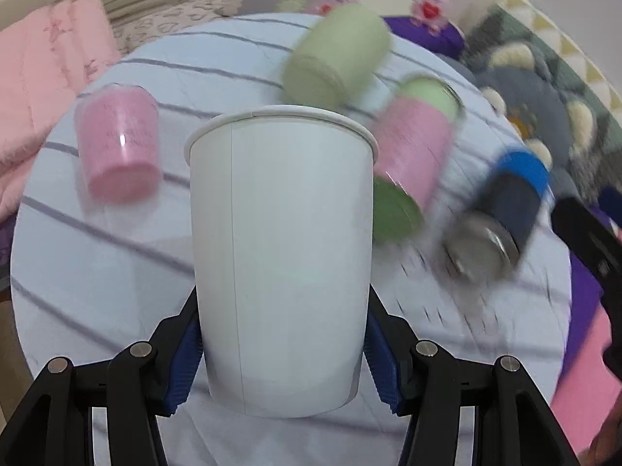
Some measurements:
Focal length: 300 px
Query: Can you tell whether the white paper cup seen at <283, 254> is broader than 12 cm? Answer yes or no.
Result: No
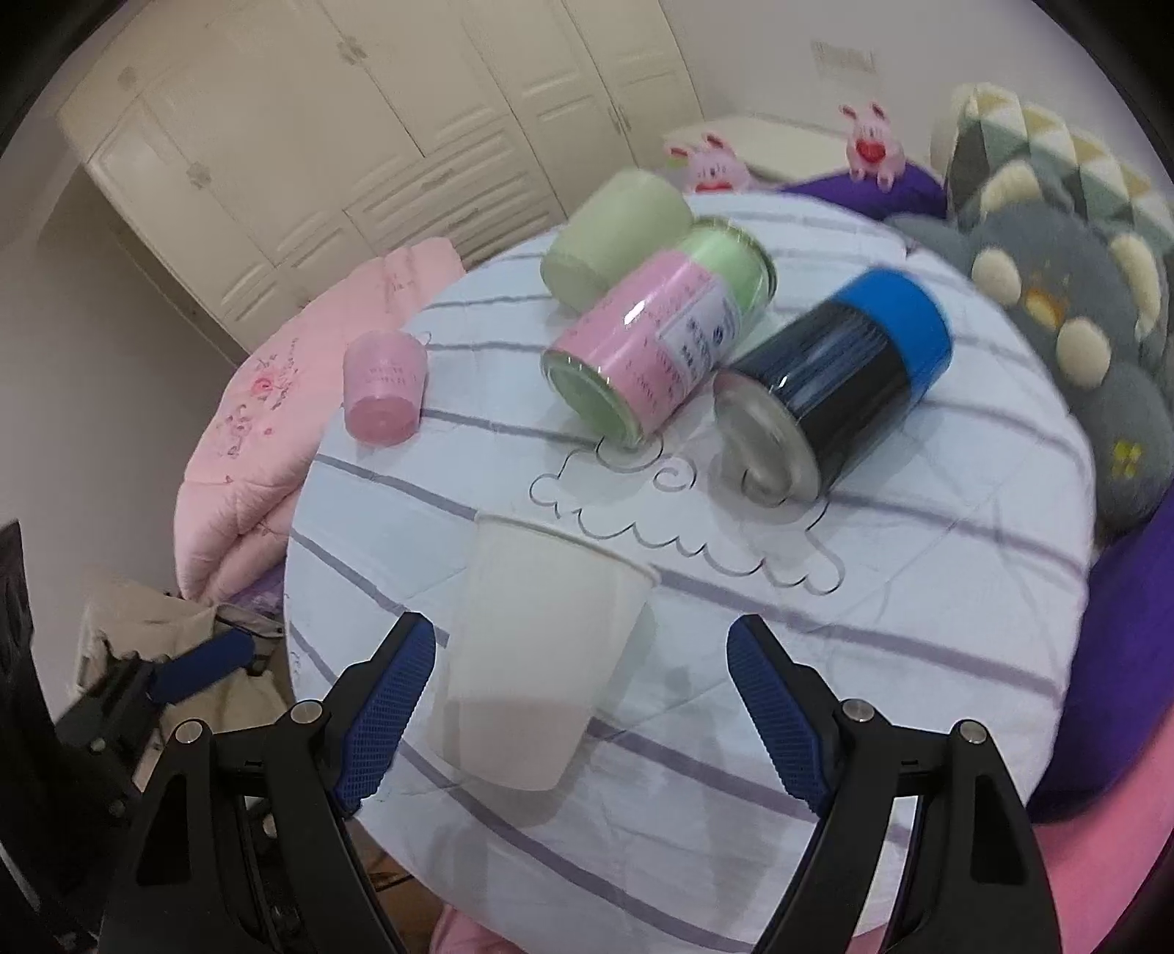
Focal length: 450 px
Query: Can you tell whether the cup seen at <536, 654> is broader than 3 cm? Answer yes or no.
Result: Yes
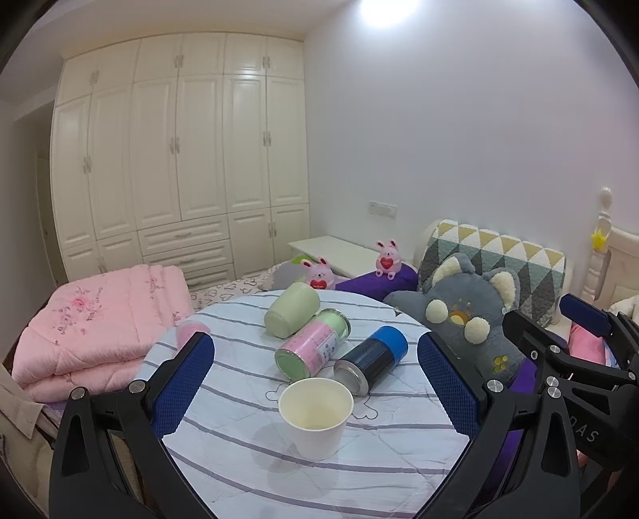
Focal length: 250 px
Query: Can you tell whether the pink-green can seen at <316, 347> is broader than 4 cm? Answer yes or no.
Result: Yes
